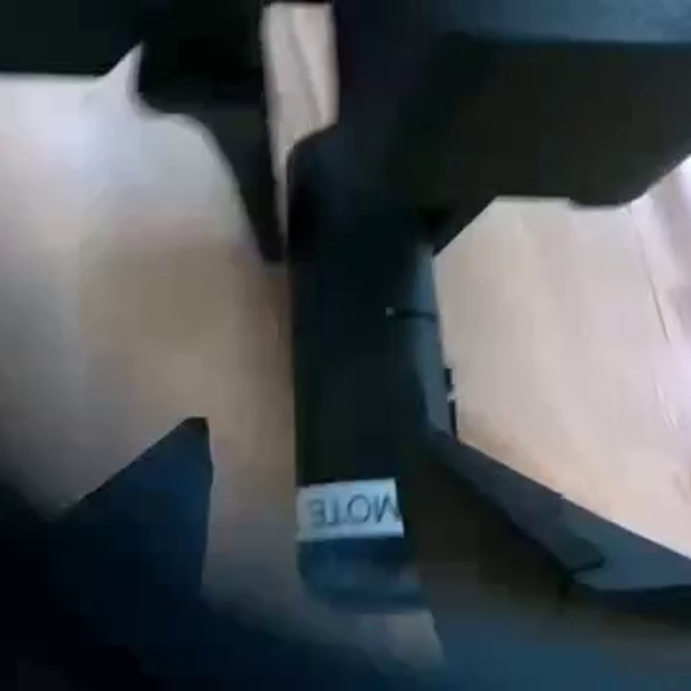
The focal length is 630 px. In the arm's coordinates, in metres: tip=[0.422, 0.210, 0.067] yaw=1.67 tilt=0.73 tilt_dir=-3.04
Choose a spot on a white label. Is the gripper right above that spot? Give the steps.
White label: pixel (348, 509)
Where the gripper would land: (307, 488)
Gap right in the image ≈ 0.009 m
Gap up in the image ≈ -0.005 m
Image right, in the arm's axes = (cos(yaw), sin(yaw)) = (cos(1.67), sin(1.67)) = (-0.099, 0.995)
Image up, in the arm's axes = (-sin(yaw), cos(yaw)) = (-0.995, -0.099)
Move = gap right · image right + gap up · image up = 0.009 · (-0.099, 0.995) + (-0.005) · (-0.995, -0.099) = (0.004, 0.009) m
Goal = tip + move = (0.422, 0.210) + (0.004, 0.009) = (0.426, 0.219) m
Length of the move = √(0.004² + 0.009²) = 0.010 m
Lined up (within 0.02 m)? 0.010 < 0.02, so yes
